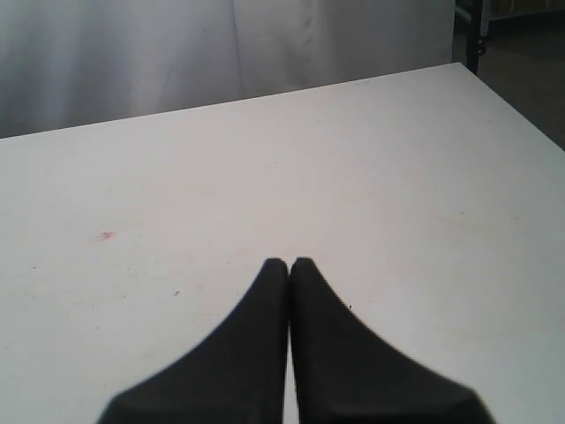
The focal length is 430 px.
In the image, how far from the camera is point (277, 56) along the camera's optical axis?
782 mm

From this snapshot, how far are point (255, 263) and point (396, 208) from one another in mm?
146

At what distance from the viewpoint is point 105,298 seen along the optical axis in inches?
14.78

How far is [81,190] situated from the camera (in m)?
0.524

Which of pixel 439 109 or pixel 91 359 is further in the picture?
pixel 439 109

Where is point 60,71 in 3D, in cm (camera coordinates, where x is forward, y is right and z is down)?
(80.7, -40.6, -22.4)

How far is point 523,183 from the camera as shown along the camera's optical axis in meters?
0.422

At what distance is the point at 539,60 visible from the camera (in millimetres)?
2230

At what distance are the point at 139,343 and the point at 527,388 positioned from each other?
0.868ft

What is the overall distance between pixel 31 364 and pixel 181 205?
0.199 metres

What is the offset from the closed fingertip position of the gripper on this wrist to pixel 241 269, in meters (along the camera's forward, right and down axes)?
(0.260, -0.037, 0.033)

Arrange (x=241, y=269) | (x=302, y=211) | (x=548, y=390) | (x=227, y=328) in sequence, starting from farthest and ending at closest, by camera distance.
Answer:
(x=302, y=211) → (x=241, y=269) → (x=548, y=390) → (x=227, y=328)

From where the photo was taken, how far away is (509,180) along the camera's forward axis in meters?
0.428

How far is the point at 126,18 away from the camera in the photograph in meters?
0.761

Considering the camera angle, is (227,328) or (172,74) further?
(172,74)

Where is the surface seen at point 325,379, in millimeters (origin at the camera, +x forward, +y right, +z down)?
(60, 6, 26)

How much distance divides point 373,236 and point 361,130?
19.9cm

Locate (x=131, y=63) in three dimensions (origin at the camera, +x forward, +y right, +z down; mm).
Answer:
(799, -274, -238)

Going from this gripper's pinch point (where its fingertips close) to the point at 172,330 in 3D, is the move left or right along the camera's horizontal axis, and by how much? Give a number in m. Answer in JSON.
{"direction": "left", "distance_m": 0.085}

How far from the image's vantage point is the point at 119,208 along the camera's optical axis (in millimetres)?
483

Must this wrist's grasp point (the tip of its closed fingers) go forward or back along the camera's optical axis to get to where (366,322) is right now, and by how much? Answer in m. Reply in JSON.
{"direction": "forward", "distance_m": 0.199}

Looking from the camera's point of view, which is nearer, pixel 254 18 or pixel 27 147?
pixel 27 147

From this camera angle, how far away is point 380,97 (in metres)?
0.616

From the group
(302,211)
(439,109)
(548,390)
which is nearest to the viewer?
(548,390)

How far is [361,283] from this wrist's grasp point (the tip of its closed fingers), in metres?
0.240

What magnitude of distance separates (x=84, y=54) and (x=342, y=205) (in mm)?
610

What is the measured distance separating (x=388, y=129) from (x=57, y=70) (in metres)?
0.621
